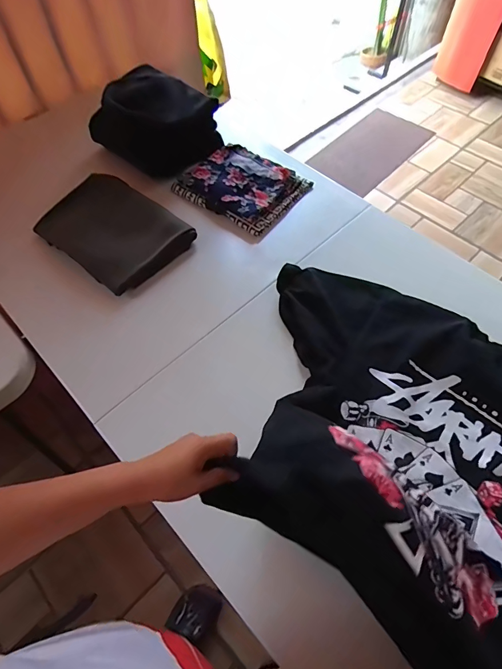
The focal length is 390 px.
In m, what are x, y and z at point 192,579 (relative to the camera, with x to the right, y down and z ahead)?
(-0.168, 0.708, 1.136)

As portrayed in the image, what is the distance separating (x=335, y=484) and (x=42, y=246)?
2.570ft

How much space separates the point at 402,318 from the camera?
71.5 centimetres

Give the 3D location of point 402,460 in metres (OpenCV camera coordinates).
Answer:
(0.235, 0.196, 0.611)

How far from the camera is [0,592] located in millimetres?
1103

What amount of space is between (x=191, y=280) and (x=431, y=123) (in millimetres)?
2183

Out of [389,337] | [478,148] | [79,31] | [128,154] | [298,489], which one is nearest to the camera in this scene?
[298,489]

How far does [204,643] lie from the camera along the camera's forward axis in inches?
41.83

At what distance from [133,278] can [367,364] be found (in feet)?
1.55

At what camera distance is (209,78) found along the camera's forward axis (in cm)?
155.7

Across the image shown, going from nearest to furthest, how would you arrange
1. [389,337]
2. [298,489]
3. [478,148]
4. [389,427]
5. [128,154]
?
[298,489], [389,427], [389,337], [128,154], [478,148]

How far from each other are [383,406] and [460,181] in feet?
6.18

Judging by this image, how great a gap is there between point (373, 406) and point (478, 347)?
0.20 metres

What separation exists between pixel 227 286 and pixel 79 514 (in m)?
0.50

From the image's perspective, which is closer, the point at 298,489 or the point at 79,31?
the point at 298,489

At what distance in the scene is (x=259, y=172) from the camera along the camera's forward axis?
0.92 metres

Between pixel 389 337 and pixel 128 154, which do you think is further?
pixel 128 154

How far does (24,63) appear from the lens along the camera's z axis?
104.9 centimetres

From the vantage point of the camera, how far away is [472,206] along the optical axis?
6.376ft

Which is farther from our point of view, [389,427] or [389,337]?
[389,337]

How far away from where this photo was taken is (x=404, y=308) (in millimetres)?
730

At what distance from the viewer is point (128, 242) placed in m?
0.84

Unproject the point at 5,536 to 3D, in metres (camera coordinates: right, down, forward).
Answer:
(-0.214, 0.176, 0.342)
